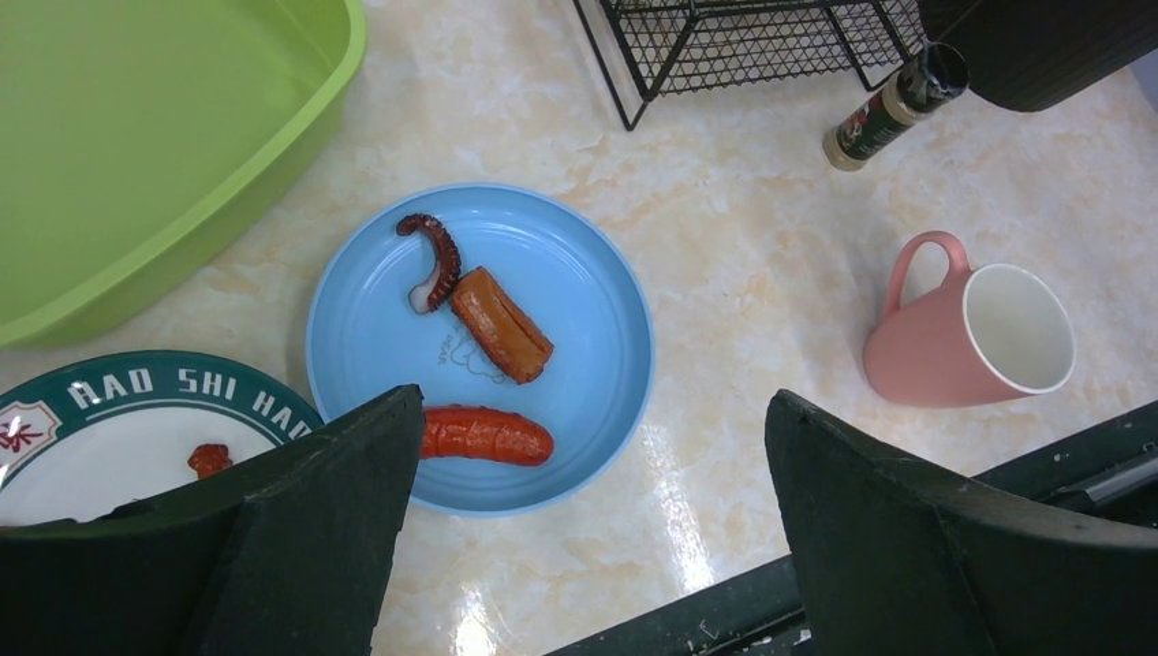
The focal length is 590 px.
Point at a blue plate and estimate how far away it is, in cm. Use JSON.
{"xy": [380, 347], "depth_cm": 34.3}
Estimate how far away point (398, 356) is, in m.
0.34
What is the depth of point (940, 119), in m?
0.54
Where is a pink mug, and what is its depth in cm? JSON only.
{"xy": [971, 347], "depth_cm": 33.5}
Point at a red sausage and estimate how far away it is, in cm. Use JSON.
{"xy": [484, 433], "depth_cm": 32.2}
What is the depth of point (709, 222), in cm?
43.6
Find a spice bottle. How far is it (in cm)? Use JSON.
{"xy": [926, 82], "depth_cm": 39.3}
